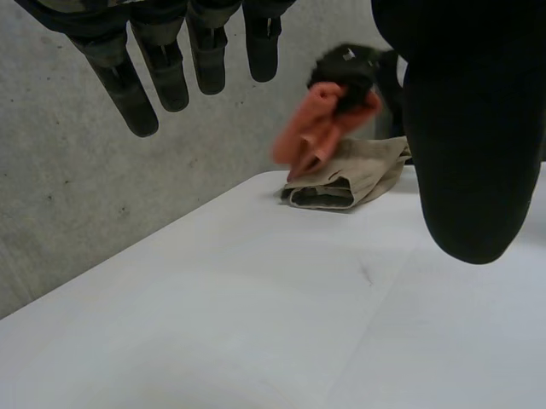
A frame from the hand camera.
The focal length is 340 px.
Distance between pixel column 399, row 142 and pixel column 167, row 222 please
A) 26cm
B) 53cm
B
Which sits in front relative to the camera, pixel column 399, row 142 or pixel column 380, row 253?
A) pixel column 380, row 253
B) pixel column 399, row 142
A
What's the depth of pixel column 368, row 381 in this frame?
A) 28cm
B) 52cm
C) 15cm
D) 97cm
A
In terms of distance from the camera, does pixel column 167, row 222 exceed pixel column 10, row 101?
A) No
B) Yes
B
